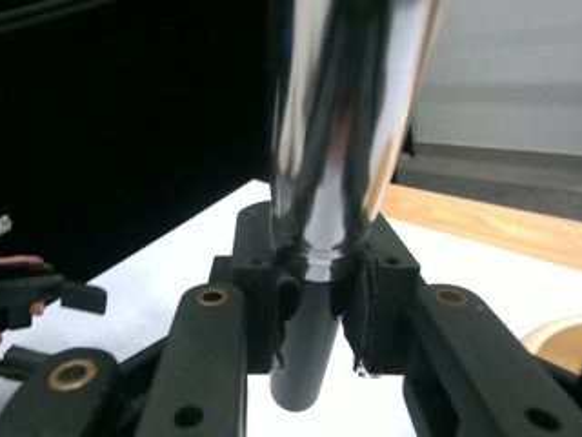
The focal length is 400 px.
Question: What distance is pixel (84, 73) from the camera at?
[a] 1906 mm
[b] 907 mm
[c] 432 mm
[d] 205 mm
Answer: b

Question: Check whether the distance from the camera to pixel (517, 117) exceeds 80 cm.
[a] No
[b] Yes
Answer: b

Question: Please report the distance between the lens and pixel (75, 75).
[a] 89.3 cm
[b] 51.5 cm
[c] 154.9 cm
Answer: a

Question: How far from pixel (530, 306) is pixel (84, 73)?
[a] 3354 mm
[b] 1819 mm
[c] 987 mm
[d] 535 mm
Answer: c

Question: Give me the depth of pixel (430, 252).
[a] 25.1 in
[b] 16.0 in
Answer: b

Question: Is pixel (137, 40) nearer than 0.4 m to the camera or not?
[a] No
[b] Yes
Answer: a

